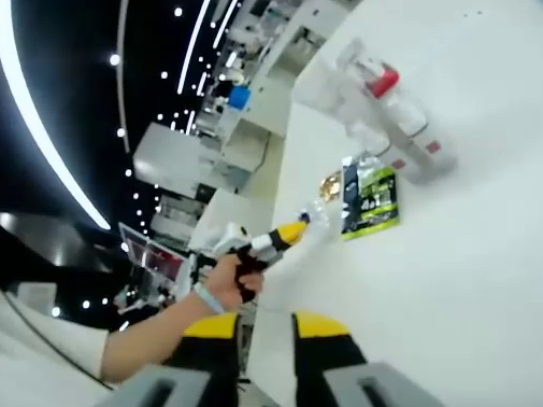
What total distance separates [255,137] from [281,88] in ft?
4.772

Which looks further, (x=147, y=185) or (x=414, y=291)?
(x=147, y=185)

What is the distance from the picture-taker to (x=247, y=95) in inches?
110.74

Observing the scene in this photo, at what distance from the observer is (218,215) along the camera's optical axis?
2018 millimetres

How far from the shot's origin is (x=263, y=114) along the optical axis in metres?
2.764

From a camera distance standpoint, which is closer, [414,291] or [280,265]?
[414,291]

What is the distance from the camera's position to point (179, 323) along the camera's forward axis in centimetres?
32.1

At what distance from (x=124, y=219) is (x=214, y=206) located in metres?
3.983

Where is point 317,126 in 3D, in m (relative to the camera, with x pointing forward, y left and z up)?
(0.588, -0.127, 0.213)

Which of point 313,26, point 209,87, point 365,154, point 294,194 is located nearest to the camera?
point 365,154

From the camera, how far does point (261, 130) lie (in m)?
3.839

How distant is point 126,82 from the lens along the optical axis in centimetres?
270.8

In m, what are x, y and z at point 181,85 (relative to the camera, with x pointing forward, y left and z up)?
(4.497, 2.107, 2.813)

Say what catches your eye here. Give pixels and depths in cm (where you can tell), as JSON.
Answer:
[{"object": "white tabletop", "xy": [502, 282]}, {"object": "flat green-and-black sachet", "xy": [370, 200], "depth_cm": 31.4}]

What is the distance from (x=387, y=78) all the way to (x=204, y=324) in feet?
0.771

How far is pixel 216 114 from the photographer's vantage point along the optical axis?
4.681 m

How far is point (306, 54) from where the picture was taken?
110.84 inches

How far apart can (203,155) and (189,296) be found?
422.9 cm
